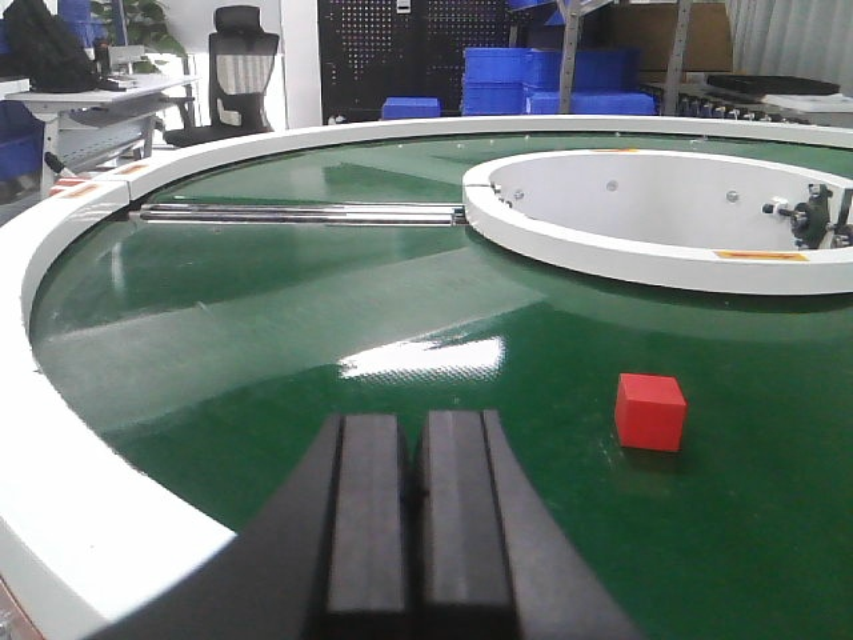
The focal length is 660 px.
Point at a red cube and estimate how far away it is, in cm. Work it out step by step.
Pixel: (652, 410)
Endpoints: (647, 450), (654, 375)
Span in the image = sqrt((654 - 647)**2 + (450 - 375)**2) = 75 px
Actual span ~ 4.9 cm
Distance = focal length * actual span / span in the image = 660 * 4.9 / 75 = 43.1 cm
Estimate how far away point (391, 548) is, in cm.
8.2
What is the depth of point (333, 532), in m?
0.085
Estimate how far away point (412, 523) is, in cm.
8.8
